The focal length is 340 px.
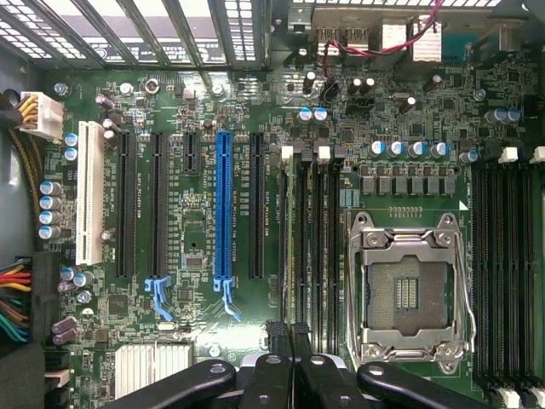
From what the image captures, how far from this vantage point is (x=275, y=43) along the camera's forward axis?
211 millimetres

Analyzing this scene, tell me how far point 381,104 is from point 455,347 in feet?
0.536

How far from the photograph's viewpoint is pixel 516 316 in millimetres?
215

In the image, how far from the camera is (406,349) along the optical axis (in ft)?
0.694

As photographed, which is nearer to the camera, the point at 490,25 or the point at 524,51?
the point at 490,25

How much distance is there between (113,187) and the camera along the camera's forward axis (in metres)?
0.214

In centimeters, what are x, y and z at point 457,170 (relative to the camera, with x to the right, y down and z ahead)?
(12.2, -2.5, 21.9)

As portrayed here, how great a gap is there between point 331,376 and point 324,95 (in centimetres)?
16.9

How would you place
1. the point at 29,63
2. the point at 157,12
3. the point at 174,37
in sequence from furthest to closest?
1. the point at 29,63
2. the point at 174,37
3. the point at 157,12

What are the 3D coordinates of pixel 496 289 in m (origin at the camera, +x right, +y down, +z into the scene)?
(0.145, 0.052, 0.215)

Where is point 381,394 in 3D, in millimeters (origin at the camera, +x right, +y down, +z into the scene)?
(29, 49, 87)

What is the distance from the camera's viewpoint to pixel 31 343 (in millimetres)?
183

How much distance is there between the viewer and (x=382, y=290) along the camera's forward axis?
21.3cm

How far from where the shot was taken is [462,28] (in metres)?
0.201

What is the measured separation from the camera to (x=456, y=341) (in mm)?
212

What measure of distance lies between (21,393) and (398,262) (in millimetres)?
222

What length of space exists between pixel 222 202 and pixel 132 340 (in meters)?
0.105

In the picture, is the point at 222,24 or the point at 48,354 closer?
the point at 222,24

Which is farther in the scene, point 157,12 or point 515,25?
point 515,25

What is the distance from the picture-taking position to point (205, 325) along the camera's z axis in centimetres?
21.3

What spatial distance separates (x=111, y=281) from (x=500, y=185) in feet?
0.849

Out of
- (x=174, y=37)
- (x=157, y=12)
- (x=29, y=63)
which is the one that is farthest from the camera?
(x=29, y=63)

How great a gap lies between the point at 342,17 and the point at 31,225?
8.96 inches
